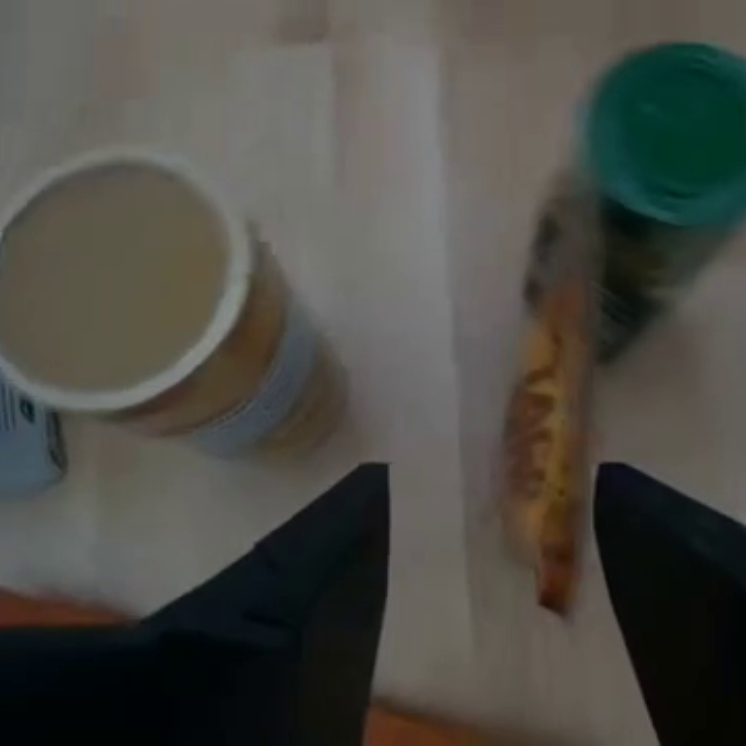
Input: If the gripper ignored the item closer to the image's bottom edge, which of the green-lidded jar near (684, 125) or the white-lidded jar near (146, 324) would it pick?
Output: the green-lidded jar
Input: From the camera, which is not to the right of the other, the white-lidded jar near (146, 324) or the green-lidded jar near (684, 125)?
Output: the white-lidded jar
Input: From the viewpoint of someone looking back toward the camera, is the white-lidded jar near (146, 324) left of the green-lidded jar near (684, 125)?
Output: no
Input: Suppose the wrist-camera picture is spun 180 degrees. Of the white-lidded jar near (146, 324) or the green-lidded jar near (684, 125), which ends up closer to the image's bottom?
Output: the green-lidded jar
